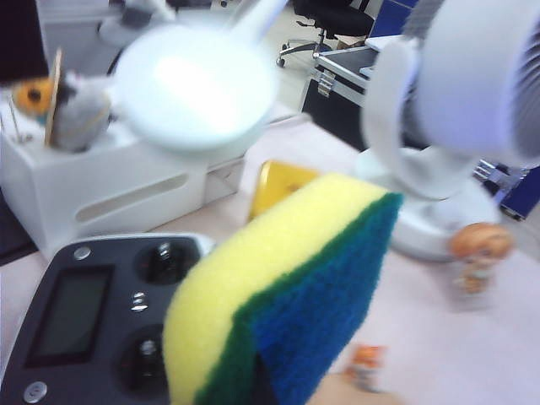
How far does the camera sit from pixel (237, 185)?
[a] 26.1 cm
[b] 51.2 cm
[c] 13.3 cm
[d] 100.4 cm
[b] 51.2 cm
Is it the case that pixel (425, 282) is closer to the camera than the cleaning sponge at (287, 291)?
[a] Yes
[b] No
[b] No
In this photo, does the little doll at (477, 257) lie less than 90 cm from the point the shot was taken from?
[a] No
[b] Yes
[b] Yes
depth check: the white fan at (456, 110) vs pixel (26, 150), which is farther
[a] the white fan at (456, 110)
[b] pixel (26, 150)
[a] the white fan at (456, 110)
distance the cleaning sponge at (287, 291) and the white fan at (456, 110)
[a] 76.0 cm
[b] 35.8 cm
[b] 35.8 cm
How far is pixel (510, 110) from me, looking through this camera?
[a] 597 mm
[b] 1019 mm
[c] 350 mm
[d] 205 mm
[c] 350 mm
